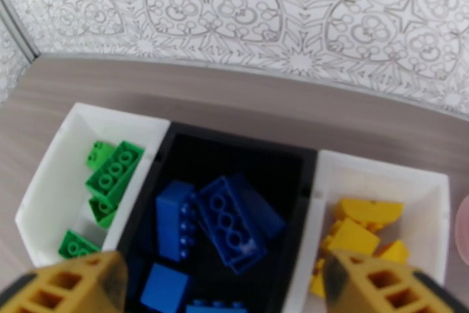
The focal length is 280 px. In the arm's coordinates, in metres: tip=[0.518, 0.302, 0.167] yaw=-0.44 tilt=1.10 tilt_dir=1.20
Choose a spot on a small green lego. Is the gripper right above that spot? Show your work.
Small green lego: pixel (101, 150)
Going straight down, the gripper lands at: (255, 287)
Error right in the image ≈ -0.156 m
Error up in the image ≈ 0.134 m
Image right, in the arm's axes = (cos(yaw), sin(yaw)) = (cos(-0.44), sin(-0.44)) = (0.905, -0.426)
Image up, in the arm's axes = (-sin(yaw), cos(yaw)) = (0.426, 0.905)
Move = error right × image right + error up × image up = -0.156 × (0.905, -0.426) + 0.134 × (0.426, 0.905) = (-0.084, 0.188) m
New position = tip + move = (0.518, 0.302) + (-0.084, 0.188) = (0.434, 0.490) m
Distance to move = √((-0.084)² + 0.188²) = 0.206 m
Lined up (within 0.02 m)? 0.206 ≥ 0.02, so no
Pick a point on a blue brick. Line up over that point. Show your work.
Blue brick: pixel (163, 295)
Going straight down, the gripper lands at: (255, 287)
Error right in the image ≈ -0.072 m
Error up in the image ≈ -0.009 m
Image right, in the arm's axes = (cos(yaw), sin(yaw)) = (cos(-0.44), sin(-0.44)) = (0.905, -0.426)
Image up, in the arm's axes = (-sin(yaw), cos(yaw)) = (0.426, 0.905)
Move = error right × image right + error up × image up = -0.072 × (0.905, -0.426) + (-0.009) × (0.426, 0.905) = (-0.069, 0.023) m
New position = tip + move = (0.518, 0.302) + (-0.069, 0.023) = (0.449, 0.325) m
Distance to move = √((-0.069)² + 0.023²) = 0.073 m
Lined up already (within 0.02 m)? 0.073 ≥ 0.02, so no
